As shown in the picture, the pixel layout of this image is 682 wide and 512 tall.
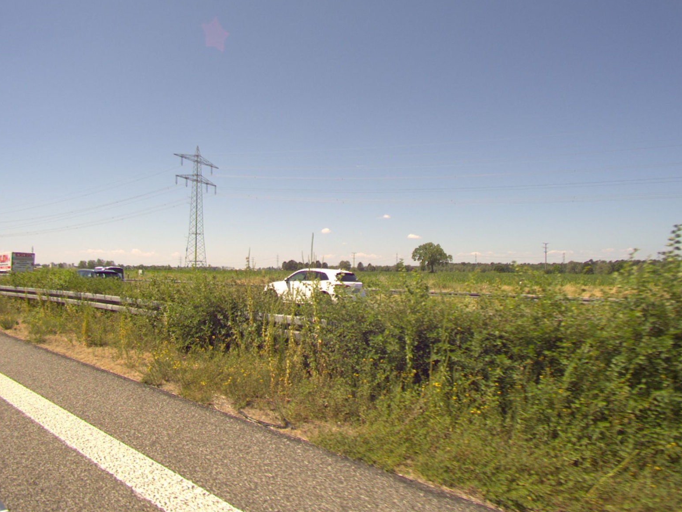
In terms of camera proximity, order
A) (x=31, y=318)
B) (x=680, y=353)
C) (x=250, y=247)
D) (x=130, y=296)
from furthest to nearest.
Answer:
(x=31, y=318) > (x=130, y=296) > (x=250, y=247) > (x=680, y=353)

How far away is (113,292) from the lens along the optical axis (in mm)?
9673

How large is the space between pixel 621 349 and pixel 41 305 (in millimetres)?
15166

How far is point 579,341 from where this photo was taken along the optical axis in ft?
12.4

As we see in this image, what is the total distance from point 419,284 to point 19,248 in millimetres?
61287

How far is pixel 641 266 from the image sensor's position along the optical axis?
3391mm

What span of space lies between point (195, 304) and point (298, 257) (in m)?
2.57

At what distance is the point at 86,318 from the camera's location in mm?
10211

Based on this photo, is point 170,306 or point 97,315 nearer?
point 170,306

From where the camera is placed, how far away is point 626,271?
3772 mm

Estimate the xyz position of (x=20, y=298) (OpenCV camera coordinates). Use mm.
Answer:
(-10109, 1299, 13157)

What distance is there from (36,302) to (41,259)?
1955 inches

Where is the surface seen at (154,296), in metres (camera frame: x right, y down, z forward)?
(-3.49, 0.74, 7.96)

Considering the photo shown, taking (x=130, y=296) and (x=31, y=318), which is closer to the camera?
(x=130, y=296)

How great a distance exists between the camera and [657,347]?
3295mm

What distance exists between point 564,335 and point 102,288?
29.9ft

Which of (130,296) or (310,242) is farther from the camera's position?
(130,296)

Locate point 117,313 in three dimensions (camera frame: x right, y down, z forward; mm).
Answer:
(-4740, 1173, 8974)

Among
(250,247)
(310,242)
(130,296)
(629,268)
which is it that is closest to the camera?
(629,268)

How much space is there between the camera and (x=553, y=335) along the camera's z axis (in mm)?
3721

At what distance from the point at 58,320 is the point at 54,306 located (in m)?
1.21

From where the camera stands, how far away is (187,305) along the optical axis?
7.18 metres

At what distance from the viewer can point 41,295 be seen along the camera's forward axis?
12.0 metres
